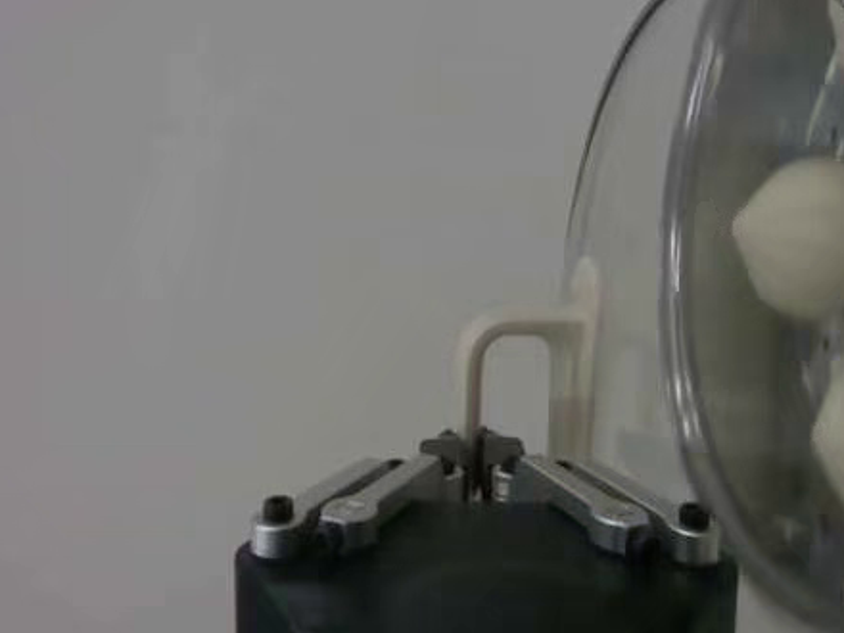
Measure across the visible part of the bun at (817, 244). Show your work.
Physical size: about 7.7 cm
Edge pixels: (787, 163), (842, 311)
Size in pixels = sqrt((842 - 787)^2 + (311 - 163)^2) = 158 px
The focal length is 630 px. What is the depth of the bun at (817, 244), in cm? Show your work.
Depth = focal length * physical size / size in pixels = 630 * 7.7 / 158 = 30.7 cm
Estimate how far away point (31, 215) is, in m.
0.512
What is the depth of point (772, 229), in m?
0.292
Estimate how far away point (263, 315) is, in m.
0.518
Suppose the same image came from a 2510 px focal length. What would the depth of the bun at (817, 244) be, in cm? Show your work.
Depth = focal length * physical size / size in pixels = 2510 * 7.7 / 158 = 122.3 cm
